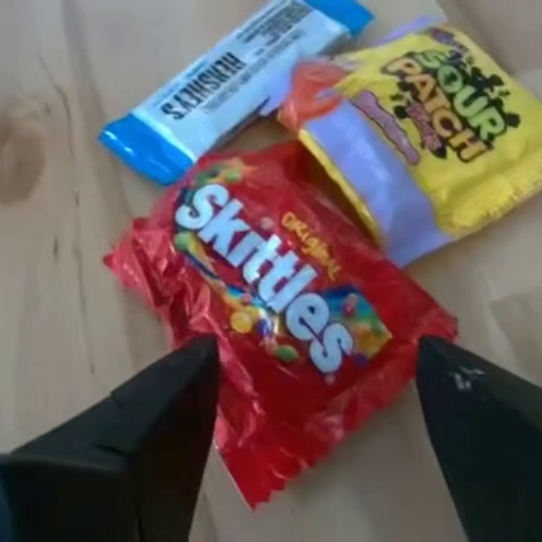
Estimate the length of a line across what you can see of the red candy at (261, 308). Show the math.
Physical size ≈ 7.6 cm
Edge pixels: (164, 197), (360, 422)
Size in the image = √((360 - 164)² + (422 - 197)²) = 298 px
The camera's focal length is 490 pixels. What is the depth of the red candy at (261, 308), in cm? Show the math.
Distance from the camera = focal length · physical size / size in the image = 490 · 7.6 / 298 = 12.5 cm
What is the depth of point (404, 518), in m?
0.113
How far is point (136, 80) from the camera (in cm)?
17.0
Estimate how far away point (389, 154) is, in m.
0.134
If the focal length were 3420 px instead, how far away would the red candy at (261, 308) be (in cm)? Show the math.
Distance from the camera = focal length · physical size / size in the image = 3420 · 7.6 / 298 = 87.2 cm
